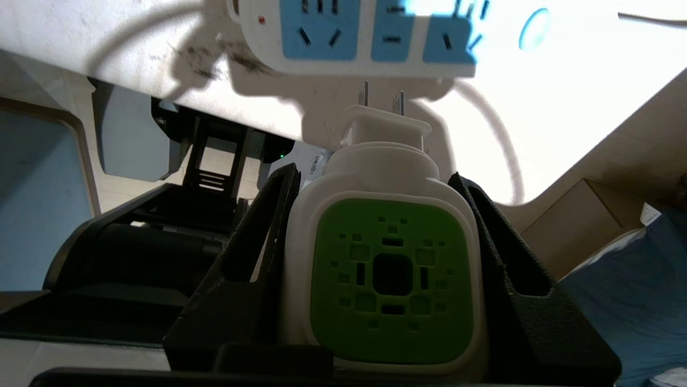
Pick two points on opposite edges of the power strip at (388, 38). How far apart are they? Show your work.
Real span ≈ 13.6 cm
Edges: (245, 38), (542, 38)
Span in pixels = 542 - 245 = 297 px
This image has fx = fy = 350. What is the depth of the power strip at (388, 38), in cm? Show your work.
Distance from the camera = focal length × real span / span in pixels = 350 × 13.6 / 297 = 16.0 cm
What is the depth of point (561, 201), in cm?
137.9
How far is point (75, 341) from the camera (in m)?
0.27
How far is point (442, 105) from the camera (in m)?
0.22
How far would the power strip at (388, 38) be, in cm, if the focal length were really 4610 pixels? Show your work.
Distance from the camera = focal length × real span / span in pixels = 4610 × 13.6 / 297 = 211.1 cm
